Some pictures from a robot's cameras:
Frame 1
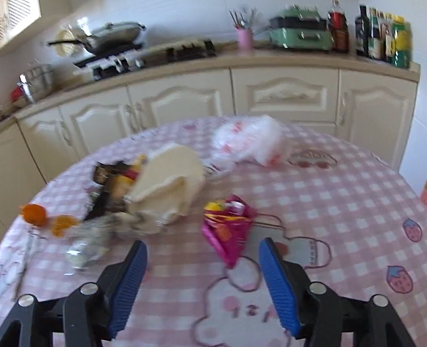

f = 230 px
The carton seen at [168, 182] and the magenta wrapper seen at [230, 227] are 2.8 inches apart.
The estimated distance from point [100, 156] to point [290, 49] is 33.4 inches.
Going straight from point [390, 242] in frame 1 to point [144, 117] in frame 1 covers 36.1 inches.
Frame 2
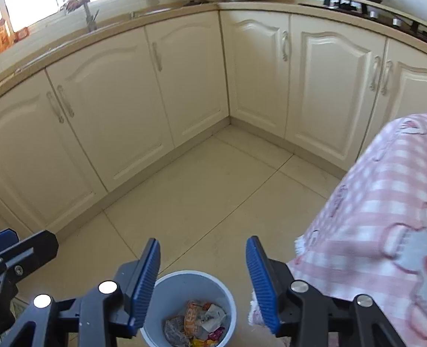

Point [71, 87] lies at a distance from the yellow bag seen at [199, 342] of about 39.2 inches.
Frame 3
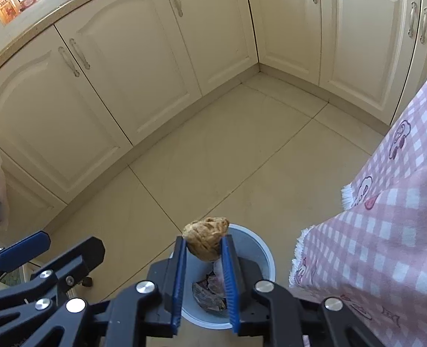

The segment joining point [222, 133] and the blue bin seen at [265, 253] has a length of 27.9 inches.
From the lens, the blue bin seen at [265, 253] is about 18.6 inches away.
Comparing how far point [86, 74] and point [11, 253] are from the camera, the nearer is point [11, 253].
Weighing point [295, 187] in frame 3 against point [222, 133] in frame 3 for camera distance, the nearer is point [295, 187] in frame 3.
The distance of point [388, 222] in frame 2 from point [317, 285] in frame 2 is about 3.5 inches.
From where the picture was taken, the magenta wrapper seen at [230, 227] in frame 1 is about 7.0 inches away.
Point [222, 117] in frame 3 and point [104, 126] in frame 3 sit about 22.5 inches from each other.
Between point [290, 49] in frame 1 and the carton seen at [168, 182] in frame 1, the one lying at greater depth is point [290, 49] in frame 1.
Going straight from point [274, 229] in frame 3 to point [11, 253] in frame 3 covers 29.9 inches.
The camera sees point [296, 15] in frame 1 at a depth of 27.7 inches.
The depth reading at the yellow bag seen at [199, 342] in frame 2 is 22.8 inches.
